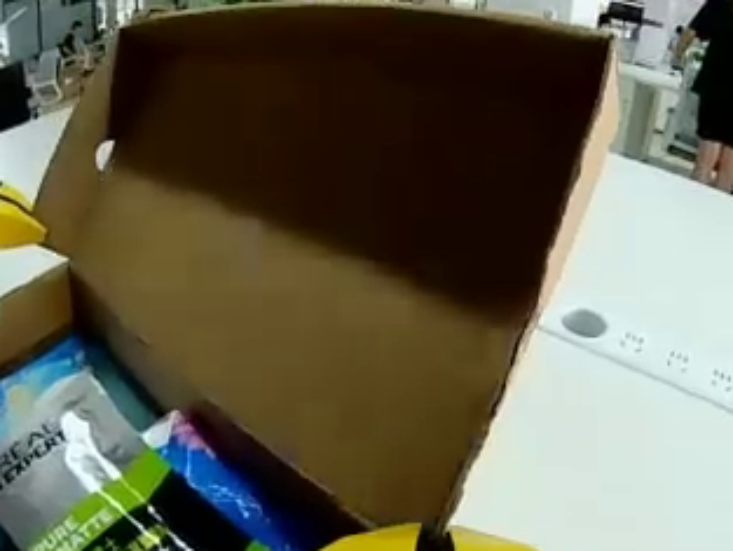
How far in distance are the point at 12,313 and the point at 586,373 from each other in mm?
406

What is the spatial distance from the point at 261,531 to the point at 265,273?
0.333ft

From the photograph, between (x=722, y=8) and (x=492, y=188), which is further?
(x=722, y=8)

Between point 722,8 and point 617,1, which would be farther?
point 617,1

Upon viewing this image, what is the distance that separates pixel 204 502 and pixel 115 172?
0.212 meters

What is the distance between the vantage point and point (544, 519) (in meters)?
0.233

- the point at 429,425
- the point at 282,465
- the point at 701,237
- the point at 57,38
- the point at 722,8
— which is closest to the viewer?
the point at 429,425

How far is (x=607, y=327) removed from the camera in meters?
0.381

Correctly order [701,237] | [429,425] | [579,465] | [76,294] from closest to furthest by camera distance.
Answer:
[429,425] < [579,465] < [76,294] < [701,237]

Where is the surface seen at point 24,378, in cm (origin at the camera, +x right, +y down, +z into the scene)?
(-23.1, 6.4, 26.8)

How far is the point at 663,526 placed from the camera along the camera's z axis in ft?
0.711

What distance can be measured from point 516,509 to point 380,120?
210 mm

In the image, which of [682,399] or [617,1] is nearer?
[682,399]

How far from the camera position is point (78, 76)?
4297 mm

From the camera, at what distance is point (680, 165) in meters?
2.533

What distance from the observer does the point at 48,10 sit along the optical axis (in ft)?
15.542

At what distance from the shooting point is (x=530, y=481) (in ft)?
0.838

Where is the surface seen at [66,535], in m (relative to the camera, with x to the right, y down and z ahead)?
(-0.120, 0.097, 0.146)

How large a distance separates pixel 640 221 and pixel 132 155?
58.4cm

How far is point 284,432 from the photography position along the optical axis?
6.90 inches

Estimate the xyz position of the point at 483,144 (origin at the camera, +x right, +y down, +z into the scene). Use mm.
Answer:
(37, -42, 151)

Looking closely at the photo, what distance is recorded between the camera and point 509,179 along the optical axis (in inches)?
5.77

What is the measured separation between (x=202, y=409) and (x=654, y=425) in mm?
282
